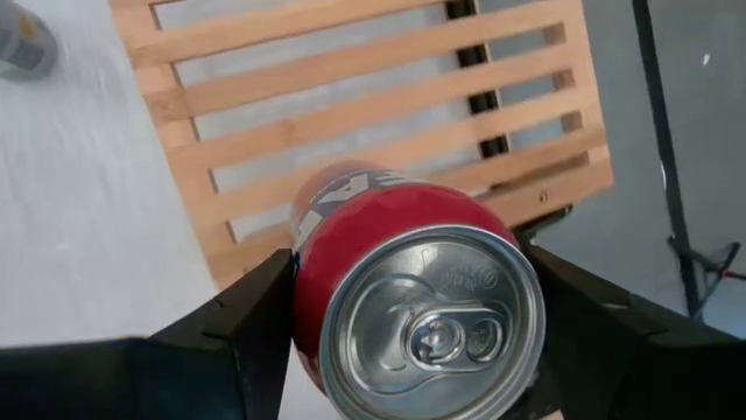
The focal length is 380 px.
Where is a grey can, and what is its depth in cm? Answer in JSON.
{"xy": [434, 327], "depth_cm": 8.5}
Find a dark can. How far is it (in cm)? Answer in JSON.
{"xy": [417, 305], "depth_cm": 8.5}
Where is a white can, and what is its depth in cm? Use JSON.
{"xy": [27, 40], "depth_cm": 27.1}
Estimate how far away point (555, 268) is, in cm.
8.8
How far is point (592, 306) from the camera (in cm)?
7.3
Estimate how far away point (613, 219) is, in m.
1.35
